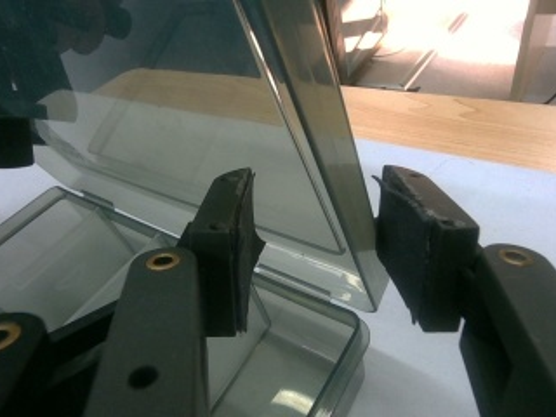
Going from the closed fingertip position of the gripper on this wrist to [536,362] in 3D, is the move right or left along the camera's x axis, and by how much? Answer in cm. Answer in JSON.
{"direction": "right", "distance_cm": 2.1}

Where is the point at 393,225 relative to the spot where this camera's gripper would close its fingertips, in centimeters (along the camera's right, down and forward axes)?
(1.6, -0.2, -2.2)

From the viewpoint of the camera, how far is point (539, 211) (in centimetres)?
17.6

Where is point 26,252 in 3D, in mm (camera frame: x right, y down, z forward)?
(-141, 25, 215)

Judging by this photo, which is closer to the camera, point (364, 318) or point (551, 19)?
point (364, 318)

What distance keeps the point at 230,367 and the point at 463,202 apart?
0.456ft

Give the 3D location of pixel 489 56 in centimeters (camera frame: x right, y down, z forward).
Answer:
(92.7, -66.7, 161.7)

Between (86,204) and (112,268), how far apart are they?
0.039m

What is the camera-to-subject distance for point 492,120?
0.267 meters

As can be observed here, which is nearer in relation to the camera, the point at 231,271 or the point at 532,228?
the point at 231,271

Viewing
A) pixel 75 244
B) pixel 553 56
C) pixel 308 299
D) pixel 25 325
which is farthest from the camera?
pixel 553 56

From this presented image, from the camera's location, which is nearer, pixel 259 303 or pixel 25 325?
pixel 25 325

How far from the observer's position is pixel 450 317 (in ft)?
0.252

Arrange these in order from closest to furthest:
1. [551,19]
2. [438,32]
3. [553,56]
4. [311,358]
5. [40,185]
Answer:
[311,358], [40,185], [551,19], [553,56], [438,32]

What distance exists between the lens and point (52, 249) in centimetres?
17.9

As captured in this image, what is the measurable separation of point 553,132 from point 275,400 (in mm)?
242

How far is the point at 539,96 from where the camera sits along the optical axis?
1290 millimetres

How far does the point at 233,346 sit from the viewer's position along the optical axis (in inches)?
6.00

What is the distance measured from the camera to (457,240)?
2.83 inches

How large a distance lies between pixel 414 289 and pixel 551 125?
24.2 centimetres

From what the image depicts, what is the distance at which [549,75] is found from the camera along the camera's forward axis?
135.0cm

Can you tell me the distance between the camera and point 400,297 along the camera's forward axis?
0.165m

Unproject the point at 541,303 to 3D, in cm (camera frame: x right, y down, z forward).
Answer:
(4.1, 1.5, 5.7)

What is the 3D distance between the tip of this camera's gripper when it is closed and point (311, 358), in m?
0.069

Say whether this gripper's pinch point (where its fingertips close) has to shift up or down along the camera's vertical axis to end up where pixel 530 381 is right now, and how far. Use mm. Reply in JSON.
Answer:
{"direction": "down", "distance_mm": 16}

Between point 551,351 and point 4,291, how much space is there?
0.197m

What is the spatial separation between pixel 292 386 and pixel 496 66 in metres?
1.792
